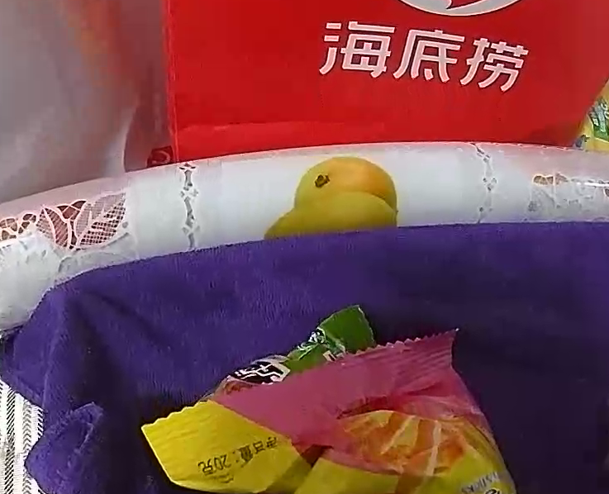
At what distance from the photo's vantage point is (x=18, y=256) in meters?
0.17

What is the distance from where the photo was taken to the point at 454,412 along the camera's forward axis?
0.349 feet

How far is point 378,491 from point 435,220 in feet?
0.47

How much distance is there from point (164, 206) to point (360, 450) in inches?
4.85

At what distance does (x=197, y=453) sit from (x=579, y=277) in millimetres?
205

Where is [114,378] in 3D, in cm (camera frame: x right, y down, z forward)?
(-6.7, 4.1, 16.4)

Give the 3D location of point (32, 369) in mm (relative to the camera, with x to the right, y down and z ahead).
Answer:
(-108, 40, 175)

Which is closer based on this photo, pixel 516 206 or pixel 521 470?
pixel 521 470

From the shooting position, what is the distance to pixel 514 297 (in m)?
0.22

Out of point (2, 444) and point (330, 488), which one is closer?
point (330, 488)

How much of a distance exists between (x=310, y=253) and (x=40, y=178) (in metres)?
0.12

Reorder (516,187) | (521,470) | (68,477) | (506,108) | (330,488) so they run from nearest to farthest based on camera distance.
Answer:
(330,488)
(68,477)
(521,470)
(516,187)
(506,108)

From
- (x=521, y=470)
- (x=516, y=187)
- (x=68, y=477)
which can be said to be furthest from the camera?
(x=516, y=187)

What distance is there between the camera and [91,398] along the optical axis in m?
0.15

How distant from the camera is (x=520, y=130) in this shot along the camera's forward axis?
0.830ft

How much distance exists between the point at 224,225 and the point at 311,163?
41 millimetres

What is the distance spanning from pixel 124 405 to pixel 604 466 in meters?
0.19

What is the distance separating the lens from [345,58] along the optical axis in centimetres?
21.6

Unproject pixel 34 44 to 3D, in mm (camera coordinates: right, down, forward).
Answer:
(-109, -87, 172)

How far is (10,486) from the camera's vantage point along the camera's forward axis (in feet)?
0.52

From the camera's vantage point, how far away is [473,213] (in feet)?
0.70

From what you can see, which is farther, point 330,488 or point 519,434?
point 519,434

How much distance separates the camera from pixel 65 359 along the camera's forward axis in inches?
6.13
